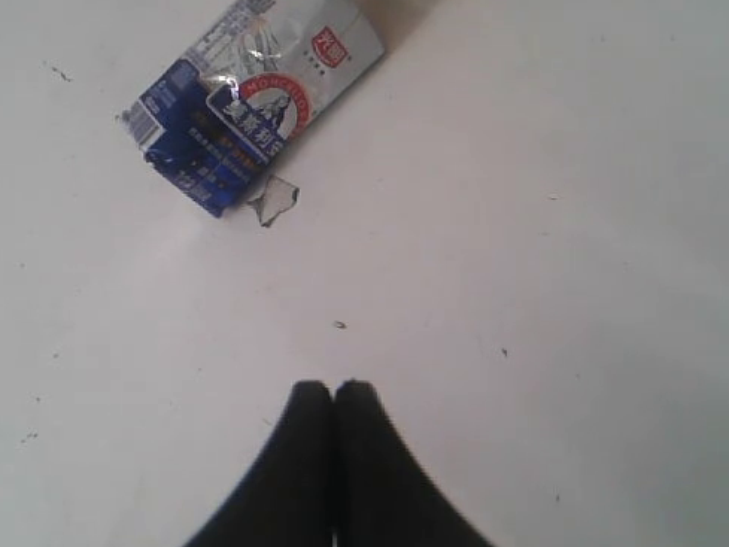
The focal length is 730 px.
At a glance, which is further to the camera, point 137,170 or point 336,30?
point 137,170

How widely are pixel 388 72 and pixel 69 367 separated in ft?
0.579

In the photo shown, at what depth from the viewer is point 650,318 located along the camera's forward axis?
0.196 m

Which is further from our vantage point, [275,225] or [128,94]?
[128,94]

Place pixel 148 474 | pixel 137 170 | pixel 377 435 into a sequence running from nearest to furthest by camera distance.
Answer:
pixel 377 435 < pixel 148 474 < pixel 137 170

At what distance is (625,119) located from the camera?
0.228 meters

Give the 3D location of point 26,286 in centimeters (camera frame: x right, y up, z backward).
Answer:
(-15.9, -0.6, -33.8)

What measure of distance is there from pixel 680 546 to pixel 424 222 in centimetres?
11.9

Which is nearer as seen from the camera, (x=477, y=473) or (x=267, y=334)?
(x=477, y=473)

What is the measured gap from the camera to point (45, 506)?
10.65 inches

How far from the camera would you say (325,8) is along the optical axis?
0.856 feet

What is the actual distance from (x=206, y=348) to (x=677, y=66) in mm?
182

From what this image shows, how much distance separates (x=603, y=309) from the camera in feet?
0.668

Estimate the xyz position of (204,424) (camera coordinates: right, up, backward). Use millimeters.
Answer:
(-55, -52, -252)

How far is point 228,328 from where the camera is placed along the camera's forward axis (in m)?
0.267

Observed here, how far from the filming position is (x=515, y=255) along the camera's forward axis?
0.224 metres

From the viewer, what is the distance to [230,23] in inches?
10.41

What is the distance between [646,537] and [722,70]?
0.134 metres

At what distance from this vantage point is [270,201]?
0.939 feet

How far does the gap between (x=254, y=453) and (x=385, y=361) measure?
0.052m

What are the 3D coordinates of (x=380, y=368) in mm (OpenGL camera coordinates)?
(5, -29, -228)

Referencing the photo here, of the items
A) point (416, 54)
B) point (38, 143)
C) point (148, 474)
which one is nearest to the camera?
point (148, 474)

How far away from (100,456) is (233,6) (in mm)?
174
